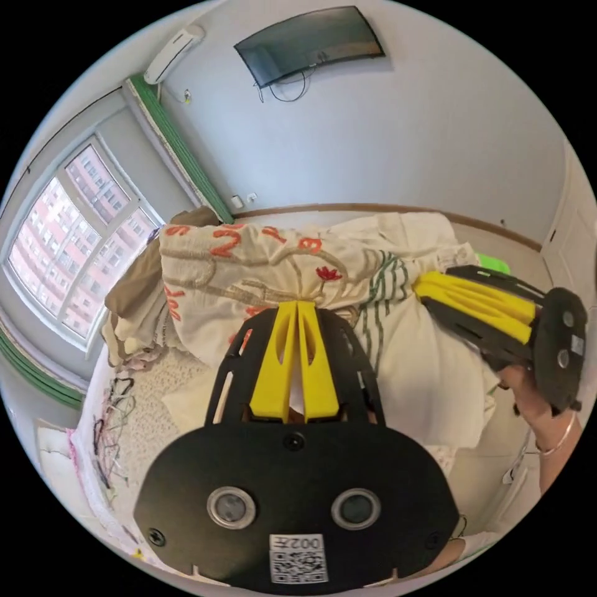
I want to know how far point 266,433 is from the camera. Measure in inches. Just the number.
1.9

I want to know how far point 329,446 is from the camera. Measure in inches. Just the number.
1.7

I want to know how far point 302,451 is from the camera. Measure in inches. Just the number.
1.7

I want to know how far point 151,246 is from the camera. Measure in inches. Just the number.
15.7

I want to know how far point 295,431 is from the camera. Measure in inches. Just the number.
1.9

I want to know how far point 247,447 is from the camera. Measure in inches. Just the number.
1.7

